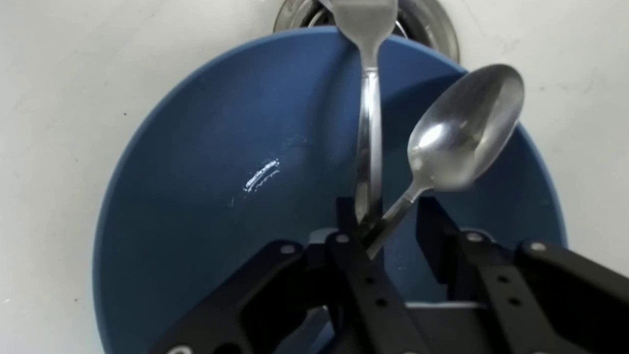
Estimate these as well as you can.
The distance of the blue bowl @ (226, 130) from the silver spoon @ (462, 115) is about 9.6 cm.
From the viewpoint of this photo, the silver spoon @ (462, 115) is 13.1 cm away.
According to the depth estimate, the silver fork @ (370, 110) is 14.6 cm from the camera.
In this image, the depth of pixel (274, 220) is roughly 19.3 cm.
